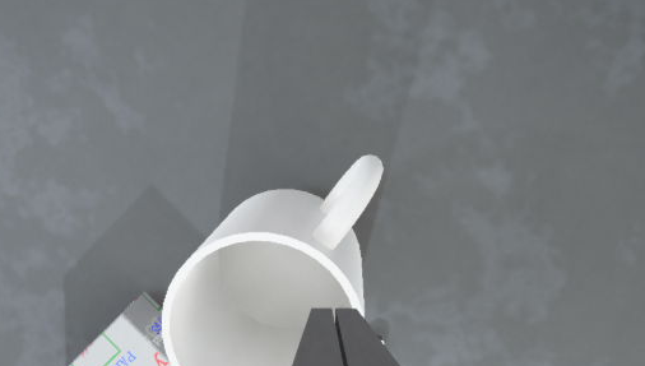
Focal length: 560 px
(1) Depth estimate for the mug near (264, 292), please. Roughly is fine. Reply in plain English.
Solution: The camera is 12 inches from the mug near (264, 292).
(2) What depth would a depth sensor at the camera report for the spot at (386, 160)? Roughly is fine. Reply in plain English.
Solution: 11 inches from the camera.
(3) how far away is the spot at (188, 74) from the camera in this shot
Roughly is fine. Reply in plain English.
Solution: It's 11 inches away.
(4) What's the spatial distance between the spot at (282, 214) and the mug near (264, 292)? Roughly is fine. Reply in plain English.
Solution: Roughly 3 inches in a straight line.
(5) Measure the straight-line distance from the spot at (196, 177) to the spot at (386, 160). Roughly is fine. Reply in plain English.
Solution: Around 4 inches, point to point.
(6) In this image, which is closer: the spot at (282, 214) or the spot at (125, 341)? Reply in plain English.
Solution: the spot at (282, 214)
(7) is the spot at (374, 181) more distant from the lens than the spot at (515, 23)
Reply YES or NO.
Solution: NO
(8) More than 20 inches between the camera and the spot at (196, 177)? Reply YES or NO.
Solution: NO
